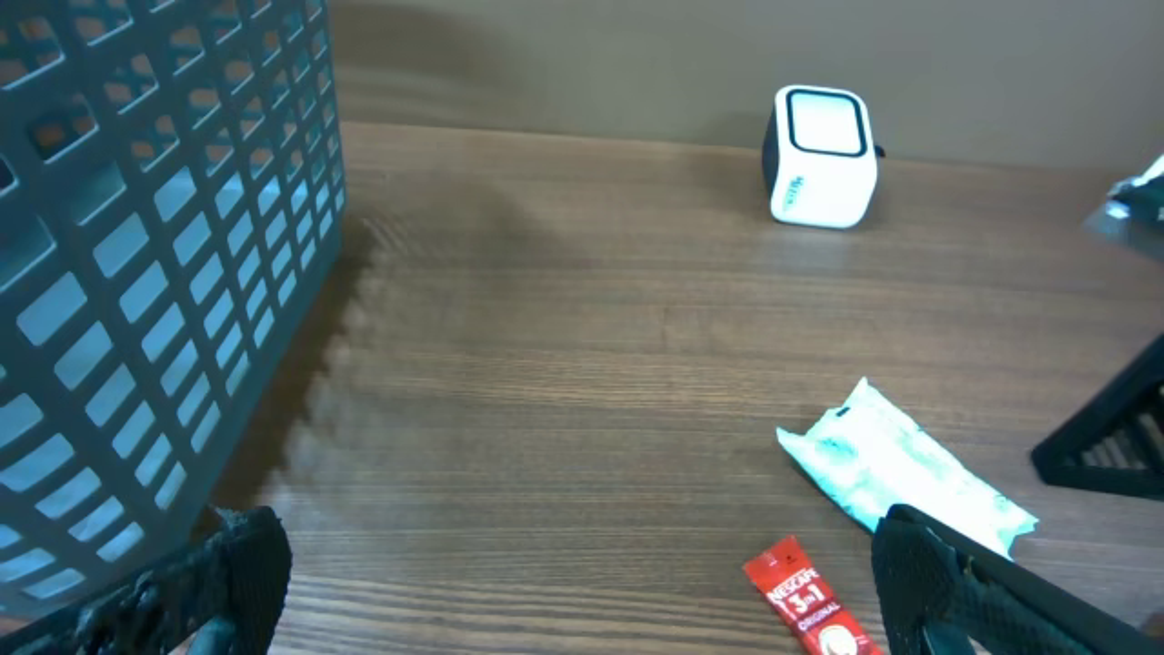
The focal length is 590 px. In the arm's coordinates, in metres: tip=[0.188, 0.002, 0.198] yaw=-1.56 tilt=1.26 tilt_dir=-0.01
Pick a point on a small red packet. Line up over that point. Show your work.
Small red packet: at (786, 579)
Where the gripper would land: below the picture
Error right in the picture ≈ 0.122 m
Error up in the picture ≈ 0.086 m
Picture right, in the arm's axes = (cos(yaw), sin(yaw)) = (cos(-1.56), sin(-1.56)) = (0.011, -1.000)
Picture up, in the arm's axes = (-sin(yaw), cos(yaw)) = (1.000, 0.011)
Move = error right · picture right + error up · picture up = 0.122 · (0.011, -1.000) + 0.086 · (1.000, 0.011) = (0.087, -0.121) m
Target = tip + move = (0.188, 0.002) + (0.087, -0.121) = (0.275, -0.119) m
Distance to move = √(0.087² + (-0.121)²) = 0.149 m
Already lined up (within 0.02 m)? 0.149 ≥ 0.02, so no
